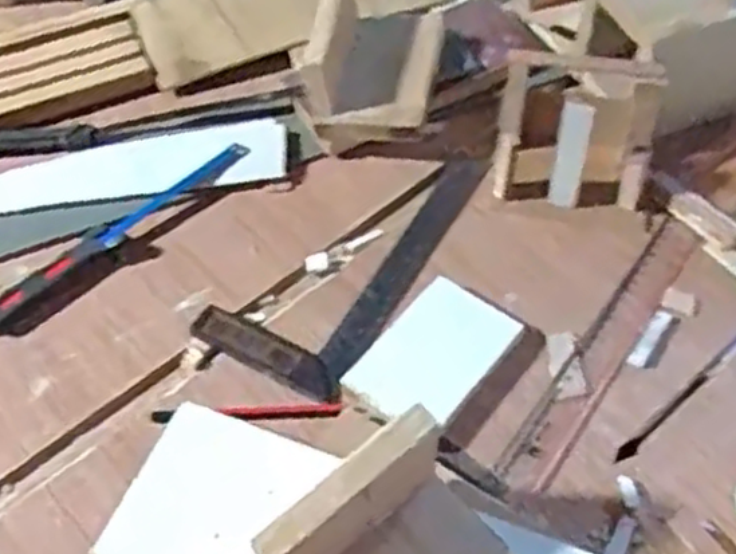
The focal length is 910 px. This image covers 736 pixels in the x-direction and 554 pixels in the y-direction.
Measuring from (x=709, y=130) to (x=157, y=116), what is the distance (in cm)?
45.9

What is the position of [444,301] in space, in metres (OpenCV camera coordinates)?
(0.052, 0.017, 0.621)

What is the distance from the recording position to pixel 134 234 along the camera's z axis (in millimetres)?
706

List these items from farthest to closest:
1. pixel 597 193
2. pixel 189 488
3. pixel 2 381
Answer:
pixel 597 193 → pixel 2 381 → pixel 189 488

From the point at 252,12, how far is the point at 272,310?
302 mm

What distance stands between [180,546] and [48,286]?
9.95 inches

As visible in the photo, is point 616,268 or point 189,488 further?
point 616,268

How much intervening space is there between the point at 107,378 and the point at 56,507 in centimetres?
9.8

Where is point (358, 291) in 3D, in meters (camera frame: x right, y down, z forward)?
(-0.007, 0.011, 0.666)

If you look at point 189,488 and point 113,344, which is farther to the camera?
point 113,344

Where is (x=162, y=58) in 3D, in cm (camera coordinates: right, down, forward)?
(-18.2, -19.4, 80.5)

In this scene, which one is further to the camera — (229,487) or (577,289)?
(577,289)

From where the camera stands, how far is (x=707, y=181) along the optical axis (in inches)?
27.83

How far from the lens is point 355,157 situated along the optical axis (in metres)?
0.741

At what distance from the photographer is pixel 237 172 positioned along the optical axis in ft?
2.399

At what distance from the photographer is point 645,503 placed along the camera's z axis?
21.81 inches

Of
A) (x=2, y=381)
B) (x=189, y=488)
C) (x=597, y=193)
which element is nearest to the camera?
(x=189, y=488)

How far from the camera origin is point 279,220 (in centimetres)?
71.3

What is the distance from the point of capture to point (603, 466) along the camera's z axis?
57.7 cm

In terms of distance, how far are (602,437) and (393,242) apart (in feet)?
0.703

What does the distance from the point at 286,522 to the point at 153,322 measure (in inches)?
10.61

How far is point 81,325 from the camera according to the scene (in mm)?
657

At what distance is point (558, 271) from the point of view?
670 millimetres
